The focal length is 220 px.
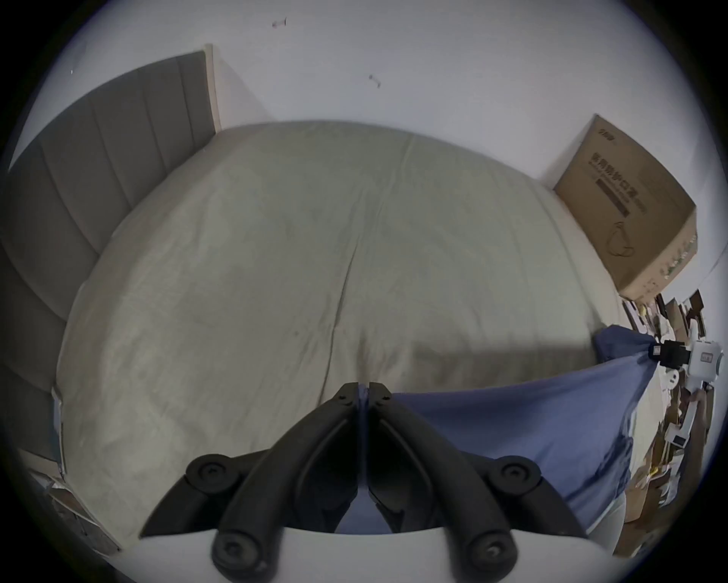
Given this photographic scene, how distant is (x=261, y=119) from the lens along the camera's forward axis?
58.1 cm

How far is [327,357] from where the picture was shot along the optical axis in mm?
202

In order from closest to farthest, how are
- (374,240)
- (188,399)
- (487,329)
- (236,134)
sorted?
(188,399), (487,329), (374,240), (236,134)

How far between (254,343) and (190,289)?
0.123 m

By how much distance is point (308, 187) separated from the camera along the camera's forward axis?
343mm

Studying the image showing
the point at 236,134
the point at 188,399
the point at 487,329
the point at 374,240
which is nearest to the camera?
the point at 188,399

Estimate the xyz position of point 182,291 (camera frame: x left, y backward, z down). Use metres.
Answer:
(0.231, -0.210, -0.001)

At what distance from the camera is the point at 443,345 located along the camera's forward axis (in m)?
0.224

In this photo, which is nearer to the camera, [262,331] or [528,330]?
[262,331]

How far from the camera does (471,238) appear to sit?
330mm

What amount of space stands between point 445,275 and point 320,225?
7.37 inches

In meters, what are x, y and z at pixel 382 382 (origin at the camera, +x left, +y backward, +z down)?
(-0.018, -0.196, 0.086)

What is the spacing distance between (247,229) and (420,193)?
1.025ft

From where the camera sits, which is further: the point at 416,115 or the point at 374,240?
the point at 416,115

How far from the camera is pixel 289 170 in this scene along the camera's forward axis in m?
0.371

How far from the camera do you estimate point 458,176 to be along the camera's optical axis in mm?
463

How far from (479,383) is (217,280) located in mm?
330

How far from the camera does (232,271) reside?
236mm

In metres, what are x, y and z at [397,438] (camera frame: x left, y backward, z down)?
(-0.012, -0.064, 0.052)

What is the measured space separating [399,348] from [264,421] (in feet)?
0.498

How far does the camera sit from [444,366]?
21.2 cm

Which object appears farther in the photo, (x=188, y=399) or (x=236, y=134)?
(x=236, y=134)

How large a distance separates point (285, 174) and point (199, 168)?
0.897 feet
